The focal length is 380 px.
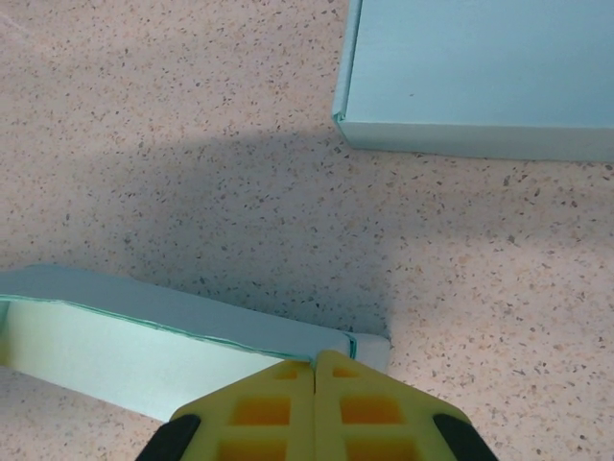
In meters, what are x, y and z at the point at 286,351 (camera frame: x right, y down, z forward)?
(-0.006, 0.031, 0.099)

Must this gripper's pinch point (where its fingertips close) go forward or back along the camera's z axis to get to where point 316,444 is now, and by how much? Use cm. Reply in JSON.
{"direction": "back", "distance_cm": 3.8}

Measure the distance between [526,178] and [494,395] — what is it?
0.116m

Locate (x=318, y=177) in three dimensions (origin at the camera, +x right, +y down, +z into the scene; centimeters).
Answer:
(0.6, -3.6, 23.7)

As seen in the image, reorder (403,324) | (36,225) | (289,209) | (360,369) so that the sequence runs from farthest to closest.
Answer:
(36,225)
(289,209)
(403,324)
(360,369)

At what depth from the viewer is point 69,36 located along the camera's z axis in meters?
0.324

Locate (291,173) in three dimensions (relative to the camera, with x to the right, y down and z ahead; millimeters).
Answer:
(-11, -39, 243)

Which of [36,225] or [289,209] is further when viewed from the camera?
[36,225]

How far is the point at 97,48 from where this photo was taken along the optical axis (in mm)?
312

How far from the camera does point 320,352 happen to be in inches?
3.56

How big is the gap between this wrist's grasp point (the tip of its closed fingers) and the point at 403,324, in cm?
12.9

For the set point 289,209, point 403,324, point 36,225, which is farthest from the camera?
point 36,225

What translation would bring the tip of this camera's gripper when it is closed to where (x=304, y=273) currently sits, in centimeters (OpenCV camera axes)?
(-0.4, -1.1, 13.9)

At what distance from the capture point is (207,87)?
0.272 metres

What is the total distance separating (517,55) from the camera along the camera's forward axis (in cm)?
17.1

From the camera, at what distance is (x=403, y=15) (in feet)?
0.624

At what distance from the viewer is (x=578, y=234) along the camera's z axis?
0.190 metres

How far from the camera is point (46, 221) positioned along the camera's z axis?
30.4cm

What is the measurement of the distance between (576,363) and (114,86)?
0.361 m

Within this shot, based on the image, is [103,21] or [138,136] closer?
[138,136]

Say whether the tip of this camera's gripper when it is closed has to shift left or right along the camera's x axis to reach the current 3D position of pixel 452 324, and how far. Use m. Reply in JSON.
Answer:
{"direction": "right", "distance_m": 0.077}

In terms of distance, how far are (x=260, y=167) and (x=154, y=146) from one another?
0.297 feet

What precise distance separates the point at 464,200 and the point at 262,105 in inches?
5.72

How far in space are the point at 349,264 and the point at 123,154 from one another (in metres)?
0.196

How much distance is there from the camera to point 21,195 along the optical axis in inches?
12.47

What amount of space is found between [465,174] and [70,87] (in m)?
0.322

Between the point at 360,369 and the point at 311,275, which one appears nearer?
the point at 360,369
